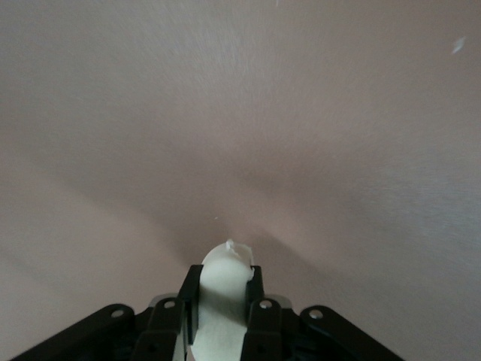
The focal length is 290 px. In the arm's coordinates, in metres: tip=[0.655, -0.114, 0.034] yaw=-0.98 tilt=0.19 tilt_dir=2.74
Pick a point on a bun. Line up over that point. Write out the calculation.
Bun: pixel (223, 297)
Where the gripper would land: (224, 293)
Error right in the image ≈ 0.006 m
Error up in the image ≈ 0.015 m
Image right, in the arm's axes = (cos(yaw), sin(yaw)) = (cos(-0.98), sin(-0.98)) = (0.557, -0.830)
Image up, in the arm's axes = (-sin(yaw), cos(yaw)) = (0.830, 0.557)
Move = error right × image right + error up × image up = 0.006 × (0.557, -0.830) + 0.015 × (0.830, 0.557) = (0.016, 0.003) m
New position = tip + move = (0.655, -0.114) + (0.016, 0.003) = (0.671, -0.111) m
Distance to move = √(0.016² + 0.003²) = 0.016 m
Lined up before the move (within 0.02 m)? 0.016 < 0.02, so yes
